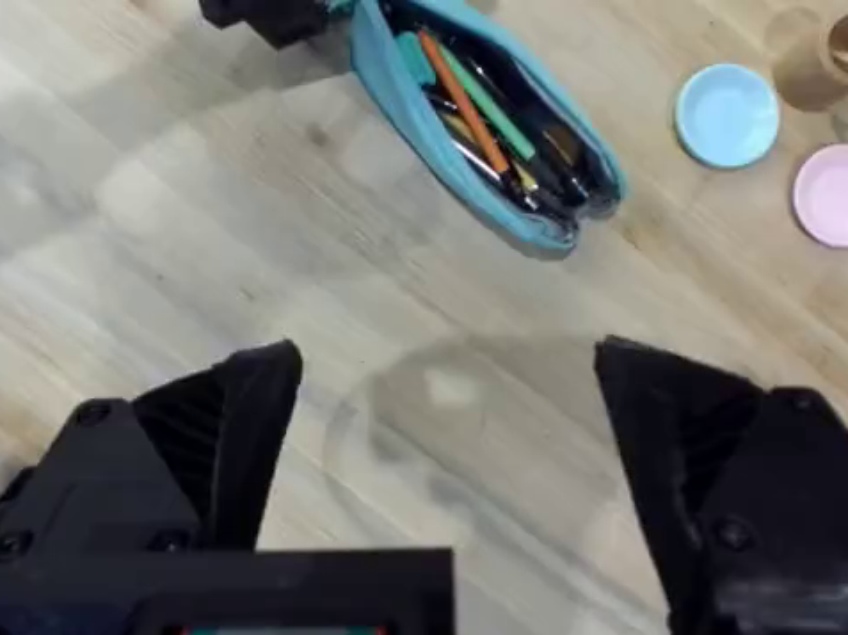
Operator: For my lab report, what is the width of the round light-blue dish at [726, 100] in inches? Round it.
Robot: 3 inches
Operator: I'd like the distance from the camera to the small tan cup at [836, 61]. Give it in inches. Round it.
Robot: 18 inches
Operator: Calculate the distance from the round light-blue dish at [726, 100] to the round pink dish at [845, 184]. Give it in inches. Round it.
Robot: 5 inches
